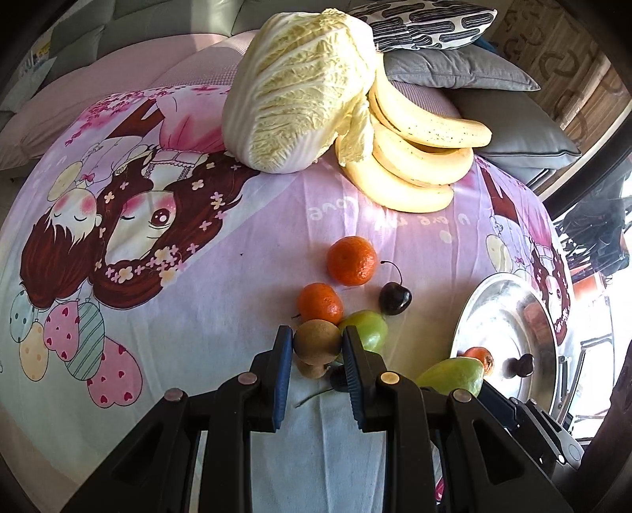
> Tell me: the spot at pixel x=426, y=274 or the soft printed sheet seen at x=197, y=315, which is nearer the camera?
The soft printed sheet seen at x=197, y=315.
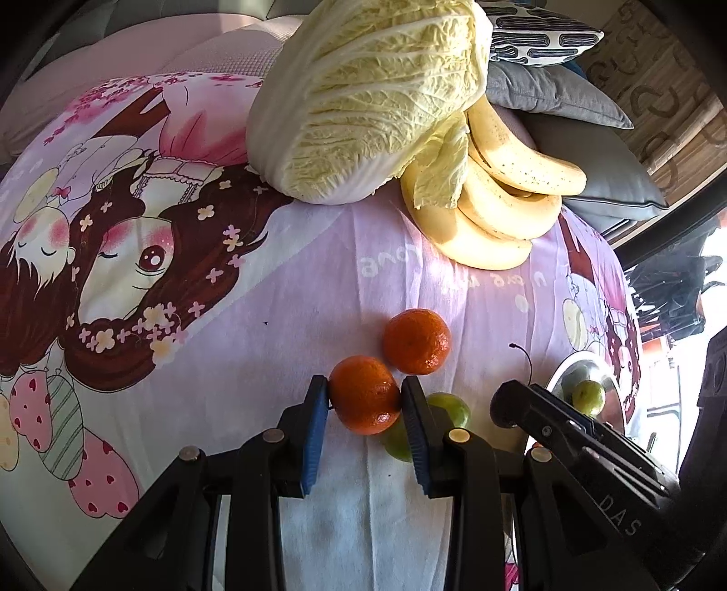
> Tell me: the spot at pixel x=241, y=106 or the glossy orange tangerine seen at x=363, y=393, which is nearer the camera?
The glossy orange tangerine seen at x=363, y=393.
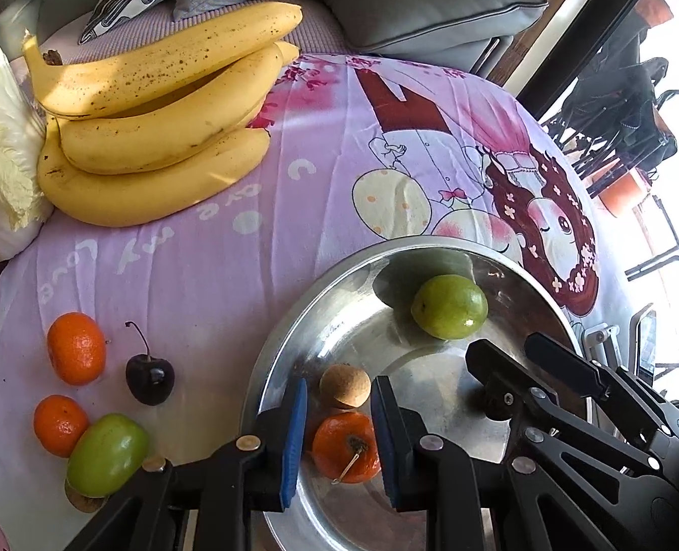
> Tell me: the cherry seen at x=149, y=378 or the printed cloth seen at x=286, y=202, which is nearer the camera?
The cherry.
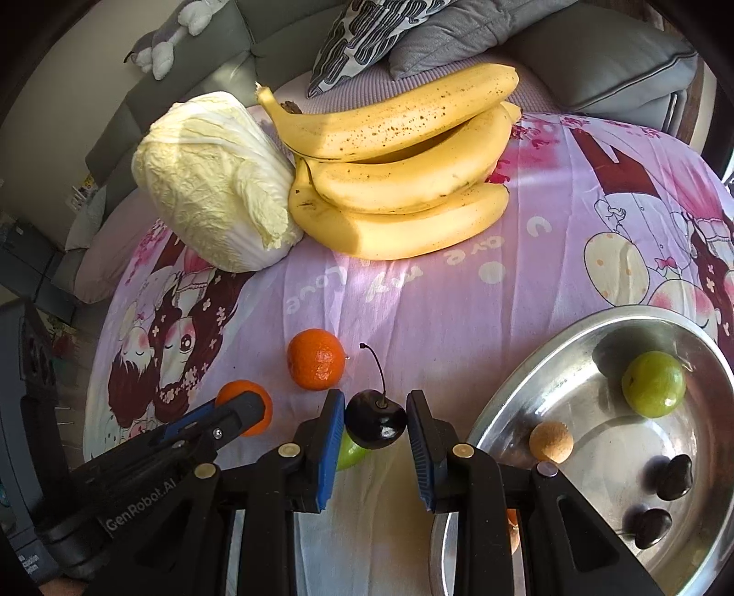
> Tell me: the spot at pixel x=151, y=421 or the dark shiny cherry seen at x=375, y=423, which is nearer the camera?
The dark shiny cherry seen at x=375, y=423.
